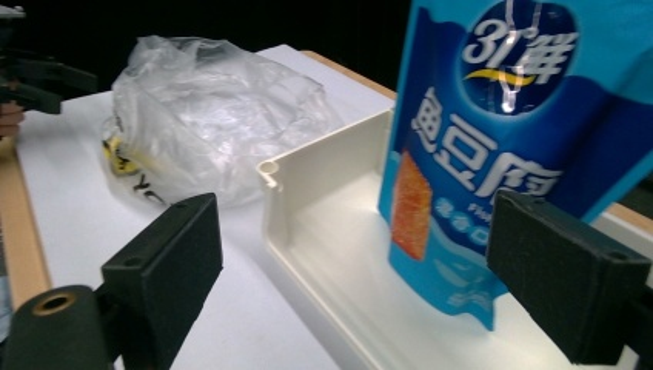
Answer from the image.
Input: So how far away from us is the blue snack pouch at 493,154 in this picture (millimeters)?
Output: 197
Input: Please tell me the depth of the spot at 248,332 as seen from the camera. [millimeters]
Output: 271
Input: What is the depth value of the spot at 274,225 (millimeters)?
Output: 306
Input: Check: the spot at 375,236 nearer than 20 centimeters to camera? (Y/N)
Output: N
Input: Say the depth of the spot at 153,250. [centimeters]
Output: 6.7
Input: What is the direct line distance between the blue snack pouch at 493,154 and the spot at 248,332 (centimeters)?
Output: 22.4
